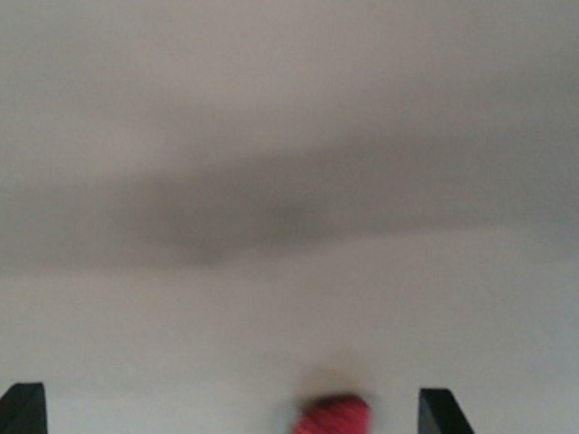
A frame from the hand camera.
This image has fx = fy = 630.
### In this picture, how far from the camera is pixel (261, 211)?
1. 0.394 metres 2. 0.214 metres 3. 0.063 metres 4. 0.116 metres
2. 0.214 metres

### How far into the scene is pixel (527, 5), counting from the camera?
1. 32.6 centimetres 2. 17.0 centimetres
2. 17.0 centimetres

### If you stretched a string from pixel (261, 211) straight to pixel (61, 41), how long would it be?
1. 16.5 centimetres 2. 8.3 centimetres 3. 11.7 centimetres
2. 8.3 centimetres

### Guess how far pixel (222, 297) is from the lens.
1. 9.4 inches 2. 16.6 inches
1. 9.4 inches

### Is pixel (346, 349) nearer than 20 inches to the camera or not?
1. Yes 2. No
1. Yes

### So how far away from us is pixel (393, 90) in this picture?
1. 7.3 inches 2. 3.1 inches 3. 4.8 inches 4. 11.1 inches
1. 7.3 inches

